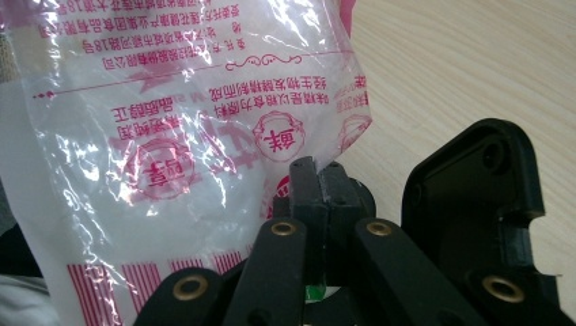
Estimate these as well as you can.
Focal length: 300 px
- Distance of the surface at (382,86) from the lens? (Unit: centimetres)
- 26.8cm
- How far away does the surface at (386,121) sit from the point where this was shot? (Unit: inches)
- 10.0in
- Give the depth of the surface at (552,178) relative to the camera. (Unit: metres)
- 0.221m
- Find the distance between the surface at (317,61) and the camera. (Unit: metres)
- 0.141m
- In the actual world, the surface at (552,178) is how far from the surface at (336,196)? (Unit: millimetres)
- 230mm
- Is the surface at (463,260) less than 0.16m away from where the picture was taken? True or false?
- True
